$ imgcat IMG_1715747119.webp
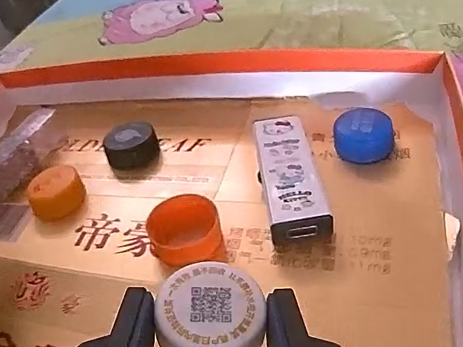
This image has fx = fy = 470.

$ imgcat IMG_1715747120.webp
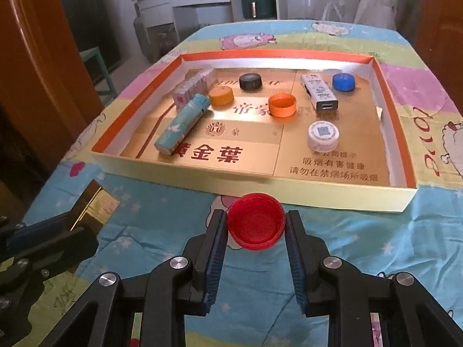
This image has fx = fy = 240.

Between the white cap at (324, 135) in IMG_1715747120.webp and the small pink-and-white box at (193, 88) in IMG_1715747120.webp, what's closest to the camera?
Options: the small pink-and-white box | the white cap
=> the white cap
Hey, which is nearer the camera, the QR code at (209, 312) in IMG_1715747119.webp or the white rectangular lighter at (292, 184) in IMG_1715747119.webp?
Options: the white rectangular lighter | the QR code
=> the QR code
